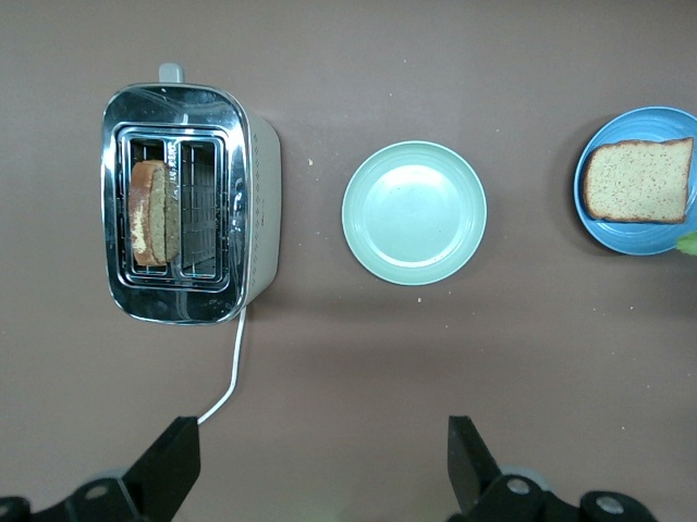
(1) The steel toaster at (185, 208) is less than 20 cm from camera, true? Answer yes or no.
Solution: No.
(2) Which object has the greater depth, the surface at (667, 398) or the surface at (488, 456)?
Solution: The surface at (667, 398).
(3) please estimate depth for the surface at (56, 483)
I need it in cm.
Solution: ~70 cm.
